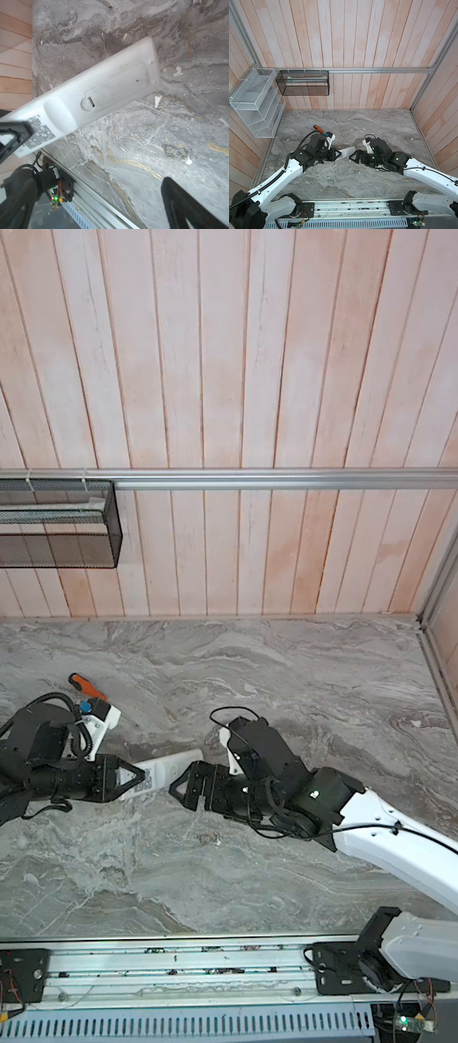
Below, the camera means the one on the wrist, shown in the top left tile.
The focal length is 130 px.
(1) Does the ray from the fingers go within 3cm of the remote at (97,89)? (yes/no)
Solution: no
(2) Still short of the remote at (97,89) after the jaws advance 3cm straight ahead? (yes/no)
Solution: yes
